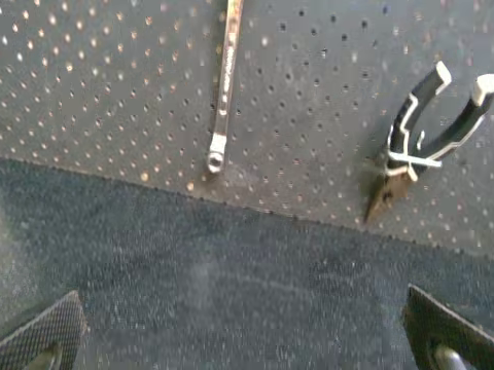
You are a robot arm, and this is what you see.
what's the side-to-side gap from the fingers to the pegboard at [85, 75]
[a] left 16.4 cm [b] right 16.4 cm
a
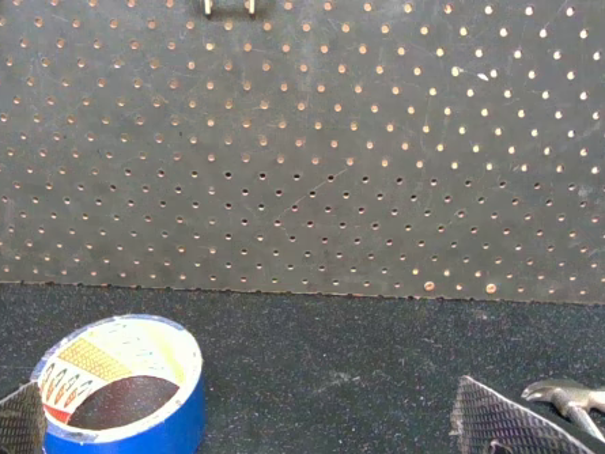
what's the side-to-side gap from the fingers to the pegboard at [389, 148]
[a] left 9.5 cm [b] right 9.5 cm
b
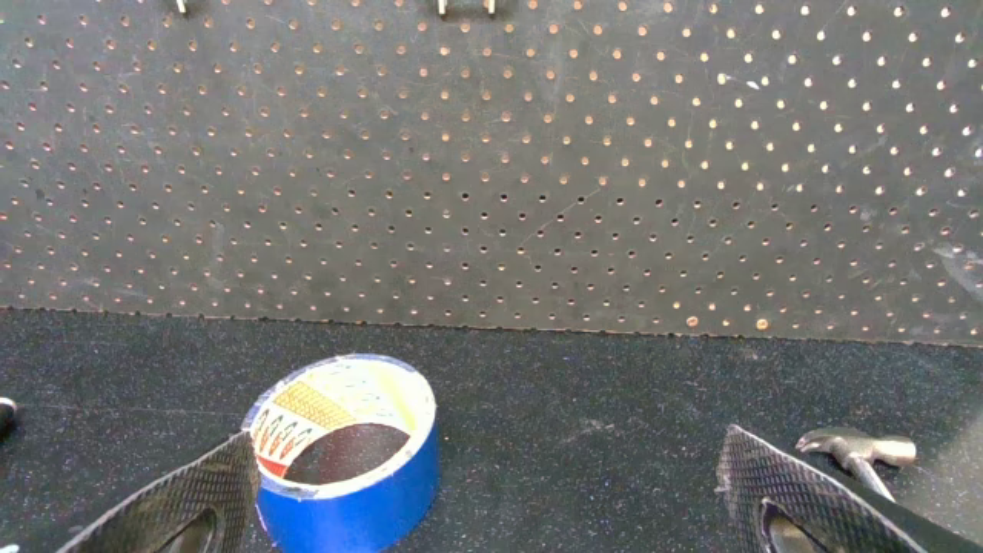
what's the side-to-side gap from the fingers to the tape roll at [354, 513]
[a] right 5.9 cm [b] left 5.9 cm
b
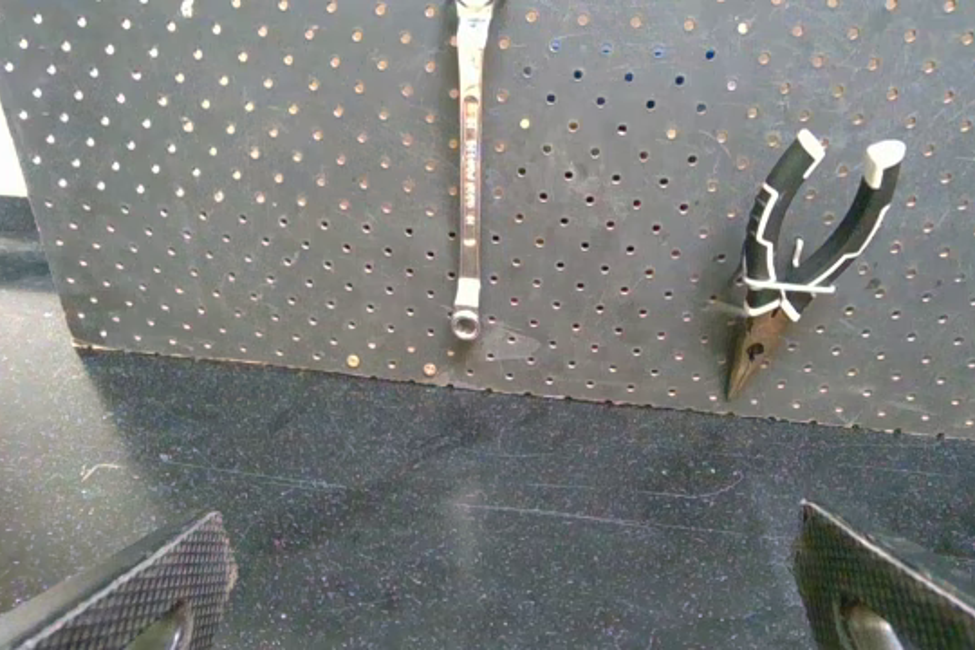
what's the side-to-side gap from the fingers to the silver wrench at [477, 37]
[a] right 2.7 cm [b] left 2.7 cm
b
